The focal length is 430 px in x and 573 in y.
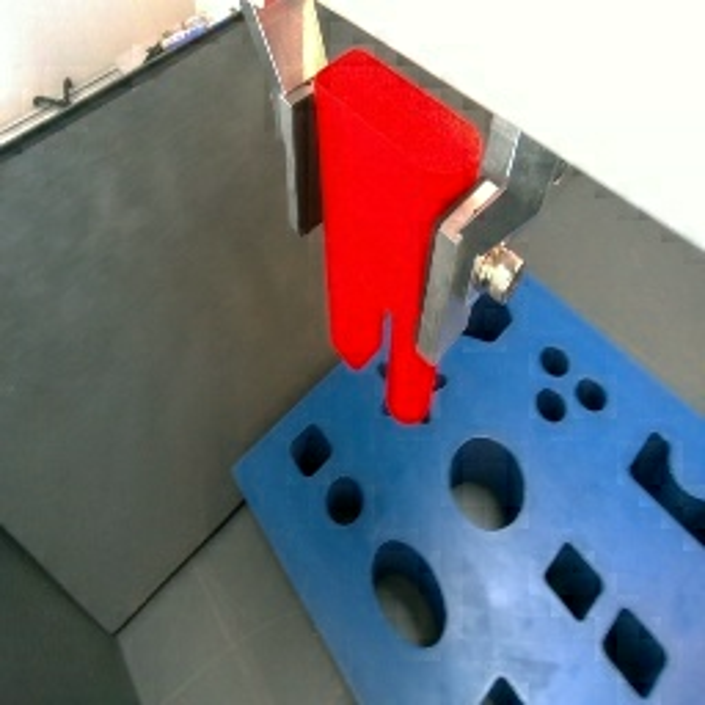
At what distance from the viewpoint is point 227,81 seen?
0.286 meters

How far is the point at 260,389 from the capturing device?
30.3 cm

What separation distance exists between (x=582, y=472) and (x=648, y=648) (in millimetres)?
69

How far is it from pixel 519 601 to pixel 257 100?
0.920ft

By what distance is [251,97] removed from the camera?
29.3cm

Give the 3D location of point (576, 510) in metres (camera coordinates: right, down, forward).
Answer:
(0.128, 0.064, 0.236)

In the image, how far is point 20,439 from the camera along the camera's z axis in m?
0.243

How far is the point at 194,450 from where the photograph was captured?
0.285 metres

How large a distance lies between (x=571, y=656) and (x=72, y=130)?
34.0 cm

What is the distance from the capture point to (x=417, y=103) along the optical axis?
11.7cm

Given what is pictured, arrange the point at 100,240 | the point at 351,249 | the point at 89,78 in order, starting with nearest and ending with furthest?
the point at 351,249
the point at 100,240
the point at 89,78

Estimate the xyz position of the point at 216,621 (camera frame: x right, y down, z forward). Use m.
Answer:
(-0.081, 0.126, 0.271)

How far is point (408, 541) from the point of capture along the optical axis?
236 mm

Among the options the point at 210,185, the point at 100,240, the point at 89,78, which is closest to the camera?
the point at 100,240

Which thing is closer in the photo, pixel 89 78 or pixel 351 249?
pixel 351 249

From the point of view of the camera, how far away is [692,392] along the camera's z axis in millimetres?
318

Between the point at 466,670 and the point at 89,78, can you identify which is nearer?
the point at 466,670

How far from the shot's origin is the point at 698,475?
0.239m

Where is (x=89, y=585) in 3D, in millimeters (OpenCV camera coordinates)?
(-155, 105, 260)

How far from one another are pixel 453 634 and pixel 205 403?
0.599 ft

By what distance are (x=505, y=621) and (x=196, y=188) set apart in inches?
10.28

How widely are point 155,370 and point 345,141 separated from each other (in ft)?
0.648

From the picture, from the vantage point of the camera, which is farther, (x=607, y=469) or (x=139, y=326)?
(x=139, y=326)
